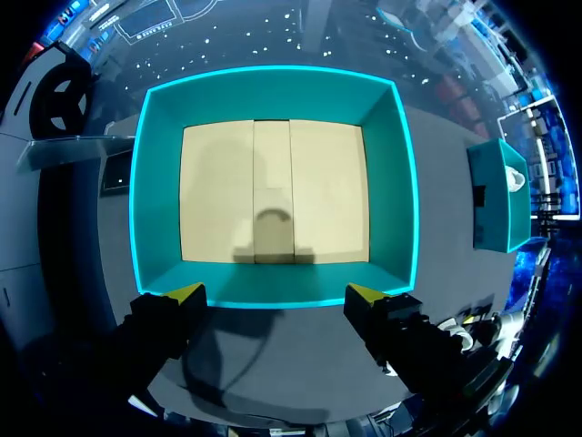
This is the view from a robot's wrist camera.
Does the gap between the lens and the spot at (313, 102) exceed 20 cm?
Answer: yes
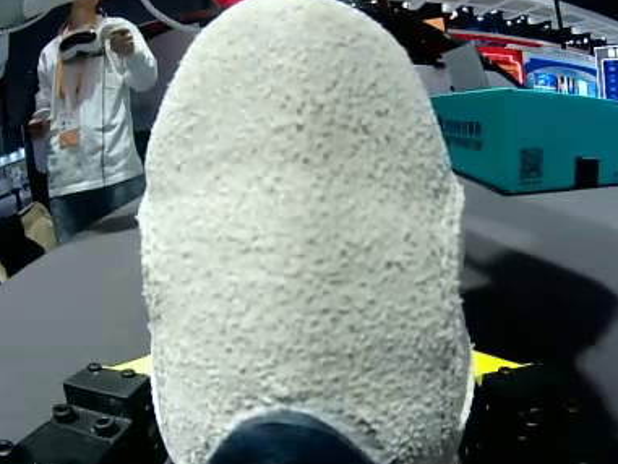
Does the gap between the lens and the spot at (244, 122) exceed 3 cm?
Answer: yes
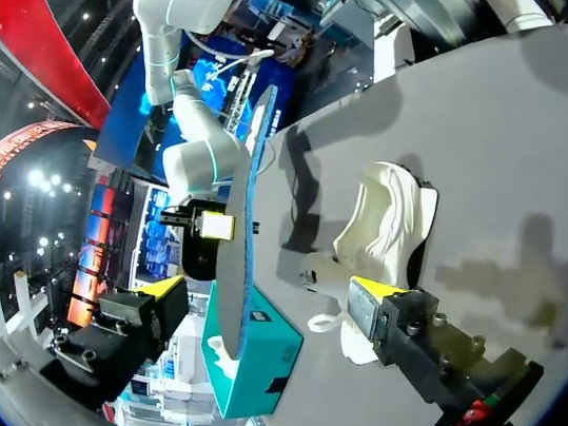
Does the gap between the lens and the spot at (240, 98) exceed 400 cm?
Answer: no
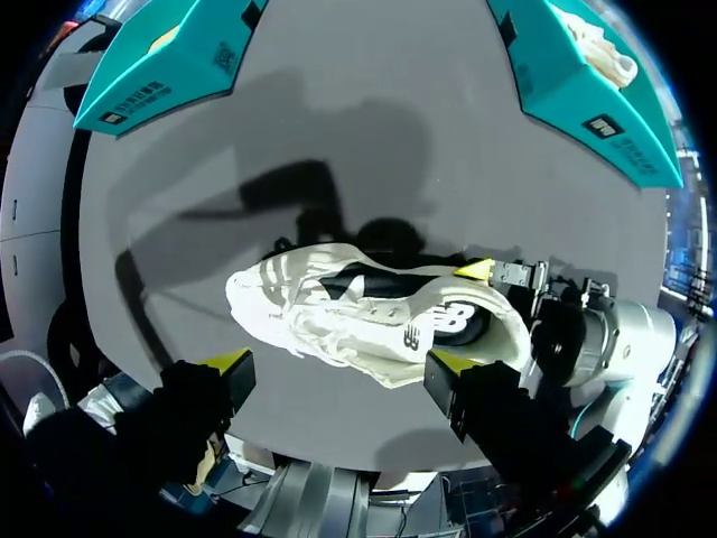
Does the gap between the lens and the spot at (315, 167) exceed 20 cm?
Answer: yes
